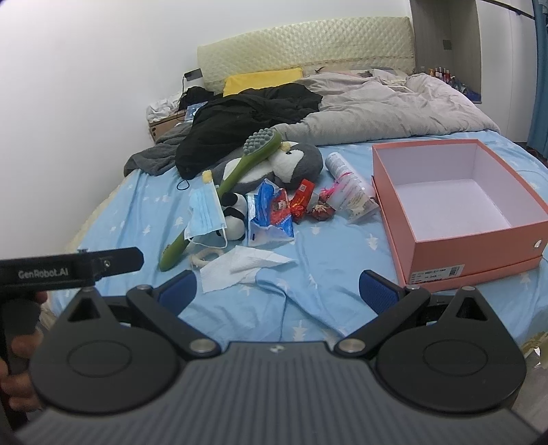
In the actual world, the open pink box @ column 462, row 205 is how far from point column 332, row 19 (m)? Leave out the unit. 1.839
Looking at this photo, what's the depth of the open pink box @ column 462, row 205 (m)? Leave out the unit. 0.480
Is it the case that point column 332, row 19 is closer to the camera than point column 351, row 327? No.
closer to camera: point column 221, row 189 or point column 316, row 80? point column 221, row 189
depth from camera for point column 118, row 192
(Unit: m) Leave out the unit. 0.930
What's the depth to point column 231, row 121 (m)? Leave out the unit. 0.808
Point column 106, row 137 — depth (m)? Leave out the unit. 1.424
